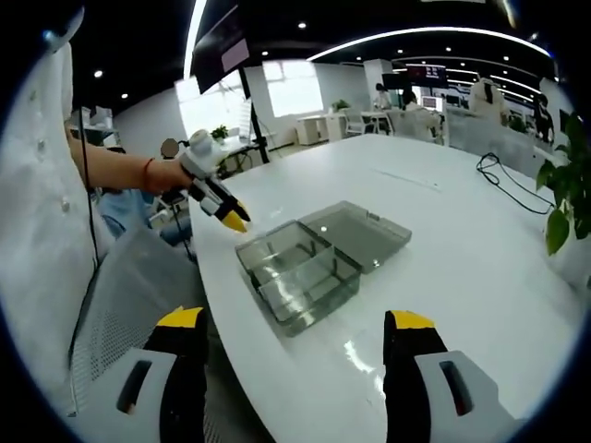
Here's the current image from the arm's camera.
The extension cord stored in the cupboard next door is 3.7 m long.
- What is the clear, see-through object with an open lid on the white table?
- It is an open clear plastic box with compartments.
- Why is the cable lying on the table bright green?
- It isn't green; the cable is black.
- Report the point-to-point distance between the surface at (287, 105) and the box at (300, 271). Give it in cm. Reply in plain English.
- 545.4 cm
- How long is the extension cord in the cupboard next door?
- 3.7 m
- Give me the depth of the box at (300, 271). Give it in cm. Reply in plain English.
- Maybe 23.9 cm.
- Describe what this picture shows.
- A wide-angle view of a bright office shows an open clear plastic box on a white table, with yellow-tipped gripper fingers in front and a person's arm with another yellow-tipped gripper at the left.
